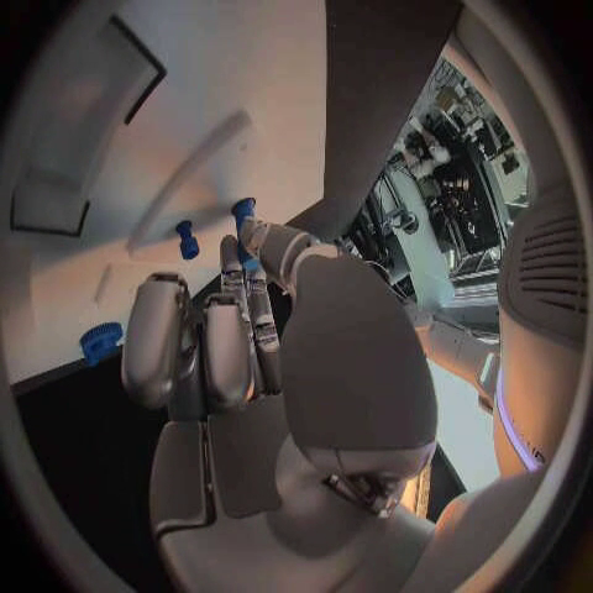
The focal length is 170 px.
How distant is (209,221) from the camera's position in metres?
0.120

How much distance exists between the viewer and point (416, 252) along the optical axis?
2.388m

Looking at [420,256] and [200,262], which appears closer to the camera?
[200,262]

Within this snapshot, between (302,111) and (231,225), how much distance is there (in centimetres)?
10.0

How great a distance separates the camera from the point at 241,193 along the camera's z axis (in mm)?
118

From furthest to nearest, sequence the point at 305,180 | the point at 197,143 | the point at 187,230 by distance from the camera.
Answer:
the point at 305,180
the point at 187,230
the point at 197,143

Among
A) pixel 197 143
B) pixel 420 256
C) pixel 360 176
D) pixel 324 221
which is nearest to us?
pixel 197 143

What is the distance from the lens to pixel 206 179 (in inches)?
3.36

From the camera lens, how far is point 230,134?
70mm

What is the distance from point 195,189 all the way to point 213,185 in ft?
0.039

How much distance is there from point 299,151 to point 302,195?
0.228 feet

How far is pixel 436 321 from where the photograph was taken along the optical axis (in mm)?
354

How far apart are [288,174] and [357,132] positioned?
76 mm

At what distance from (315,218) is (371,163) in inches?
4.72

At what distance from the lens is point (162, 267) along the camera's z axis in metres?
0.128

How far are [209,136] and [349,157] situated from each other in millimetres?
151

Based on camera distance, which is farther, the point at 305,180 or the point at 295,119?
the point at 305,180

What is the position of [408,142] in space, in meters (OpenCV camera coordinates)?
(1.604, -1.690, 1.594)

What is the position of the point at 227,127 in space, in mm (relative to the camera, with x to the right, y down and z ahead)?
(-33, -70, 67)

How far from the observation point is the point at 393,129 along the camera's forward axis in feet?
0.438

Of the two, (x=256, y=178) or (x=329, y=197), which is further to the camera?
(x=329, y=197)

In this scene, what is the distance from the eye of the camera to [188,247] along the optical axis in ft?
0.323

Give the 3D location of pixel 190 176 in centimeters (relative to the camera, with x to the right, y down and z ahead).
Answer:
(-5.7, -5.4, 7.5)
